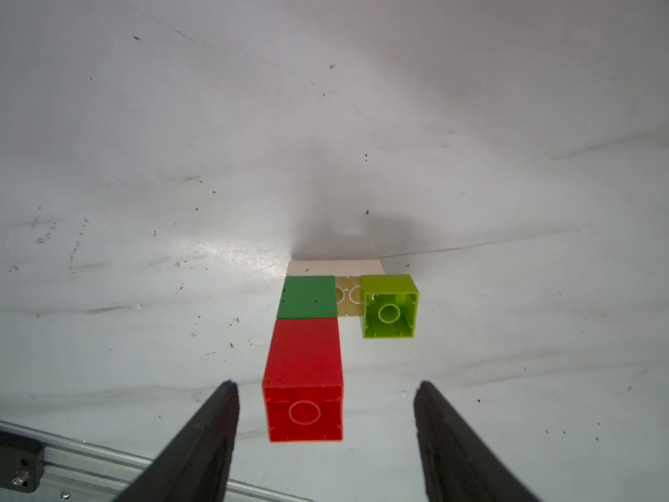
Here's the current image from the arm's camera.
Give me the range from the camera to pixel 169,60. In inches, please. 5.8 inches
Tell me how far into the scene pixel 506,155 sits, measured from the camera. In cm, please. 17.6 centimeters
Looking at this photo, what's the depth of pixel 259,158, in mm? 171 millimeters
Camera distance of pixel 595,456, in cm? 29.9 centimeters
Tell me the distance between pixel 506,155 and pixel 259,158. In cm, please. 15.4 centimeters
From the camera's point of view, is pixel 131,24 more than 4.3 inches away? yes
